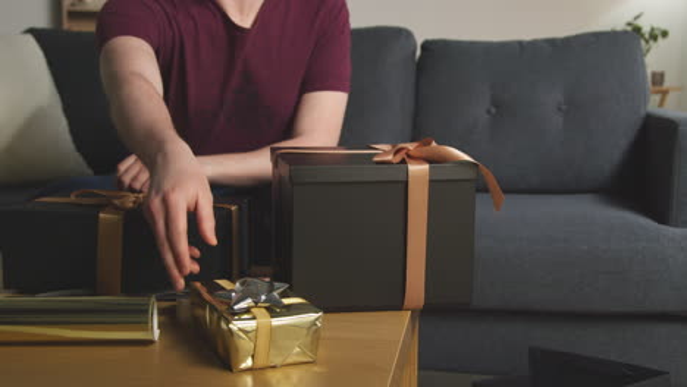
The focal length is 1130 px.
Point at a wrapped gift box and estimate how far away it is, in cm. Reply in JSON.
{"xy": [373, 230], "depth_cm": 145.0}
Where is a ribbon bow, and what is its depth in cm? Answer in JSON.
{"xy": [435, 157], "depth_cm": 146.4}
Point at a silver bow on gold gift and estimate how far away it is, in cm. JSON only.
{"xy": [253, 295], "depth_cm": 128.3}
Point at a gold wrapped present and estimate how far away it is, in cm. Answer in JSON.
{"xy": [256, 326], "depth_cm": 123.6}
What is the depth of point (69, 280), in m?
1.530
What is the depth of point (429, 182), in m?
1.440
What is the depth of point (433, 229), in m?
1.463
